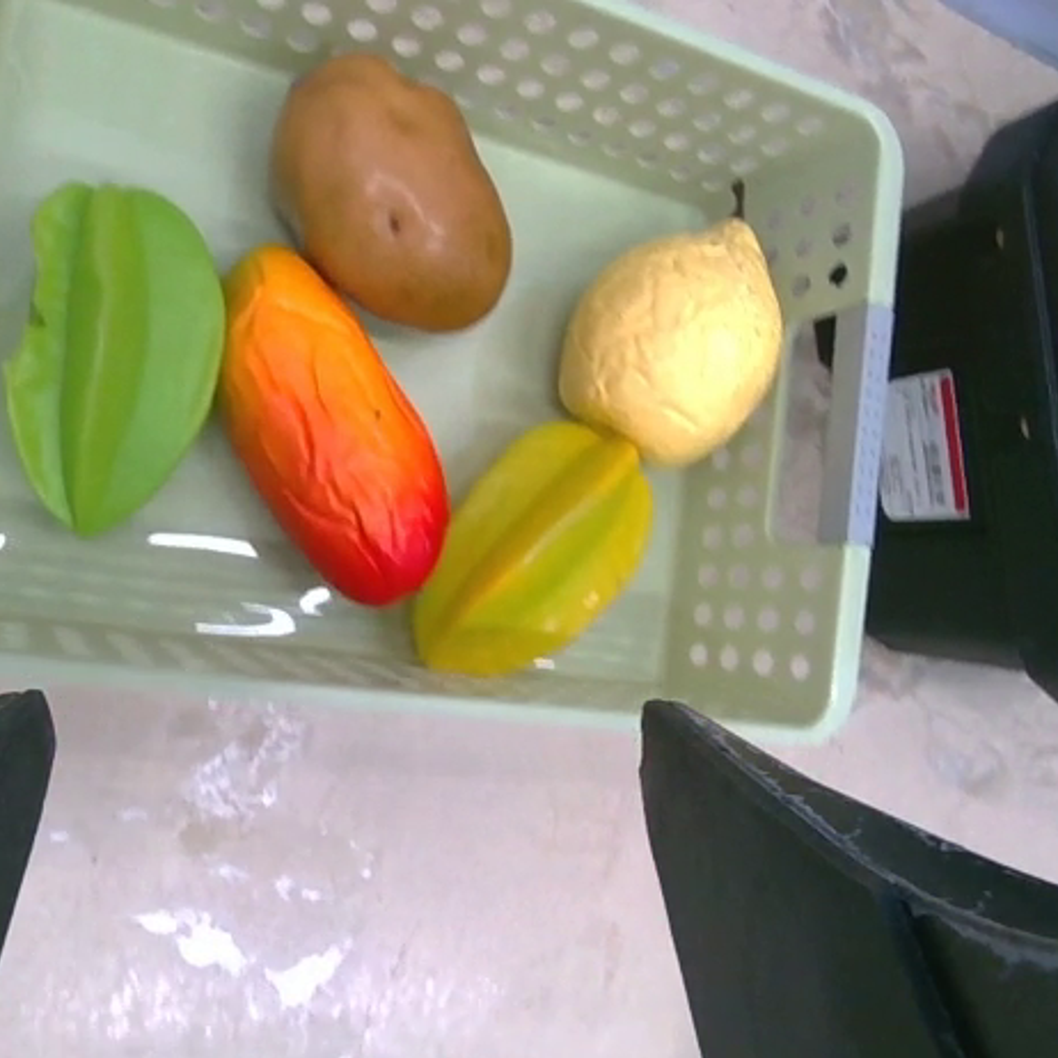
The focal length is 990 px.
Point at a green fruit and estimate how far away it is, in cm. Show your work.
Position in the image: (111, 367)
Edge pixels: (82, 532), (144, 192)
Apparent size = sqrt((144 - 82)^2 + (532 - 192)^2) = 346 px
Real size: about 9.6 cm
Distance from the camera = focal length * real size / apparent size = 990 * 9.6 / 346 = 27.5 cm
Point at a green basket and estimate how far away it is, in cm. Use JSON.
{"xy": [44, 92], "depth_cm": 30.1}
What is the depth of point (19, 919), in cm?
30.0
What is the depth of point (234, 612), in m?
0.322
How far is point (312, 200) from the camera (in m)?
0.293
